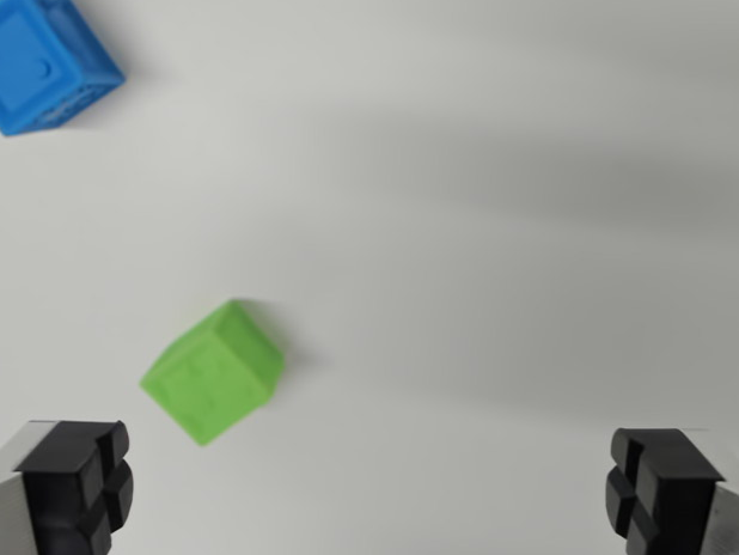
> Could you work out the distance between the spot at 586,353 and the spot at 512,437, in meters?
0.077 m
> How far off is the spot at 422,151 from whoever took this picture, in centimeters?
36.0 cm
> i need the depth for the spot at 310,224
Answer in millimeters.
373 mm
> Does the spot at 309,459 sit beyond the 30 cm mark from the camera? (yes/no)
Yes
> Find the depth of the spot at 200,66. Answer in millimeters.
348 mm
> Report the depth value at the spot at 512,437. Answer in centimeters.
41.5 cm
